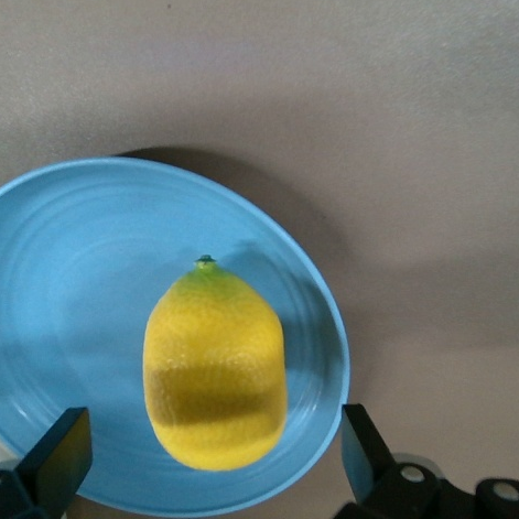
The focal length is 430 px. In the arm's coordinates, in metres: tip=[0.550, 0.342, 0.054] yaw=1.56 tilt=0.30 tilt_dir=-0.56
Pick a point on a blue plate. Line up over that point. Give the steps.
Blue plate: pixel (60, 266)
Spot straight below the gripper: (217, 411)
Offset right in the picture ≈ -0.089 m
Offset up in the picture ≈ 0.035 m
Picture right, in the arm's axes = (cos(yaw), sin(yaw)) = (cos(1.56), sin(1.56)) = (0.011, 1.000)
Picture up, in the arm's axes = (-sin(yaw), cos(yaw)) = (-1.000, 0.011)
Move = offset right × picture right + offset up × picture up = -0.089 × (0.011, 1.000) + 0.035 × (-1.000, 0.011) = (-0.036, -0.089) m
Goal = tip + move = (0.550, 0.342) + (-0.036, -0.089) = (0.514, 0.253) m
Length of the move = √((-0.036)² + (-0.089)²) = 0.096 m
Already lined up (within 0.02 m)? 0.096 ≥ 0.02, so no
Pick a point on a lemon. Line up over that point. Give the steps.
Lemon: pixel (214, 337)
Spot straight below the gripper: (217, 411)
Offset right in the picture ≈ -0.002 m
Offset up in the picture ≈ 0.027 m
Picture right, in the arm's axes = (cos(yaw), sin(yaw)) = (cos(1.56), sin(1.56)) = (0.011, 1.000)
Picture up, in the arm's axes = (-sin(yaw), cos(yaw)) = (-1.000, 0.011)
Move = offset right × picture right + offset up × picture up = -0.002 × (0.011, 1.000) + 0.027 × (-1.000, 0.011) = (-0.027, -0.002) m
Goal = tip + move = (0.550, 0.342) + (-0.027, -0.002) = (0.523, 0.340) m
Length of the move = √((-0.027)² + (-0.002)²) = 0.027 m
Already lined up (within 0.02 m)? 0.027 ≥ 0.02, so no
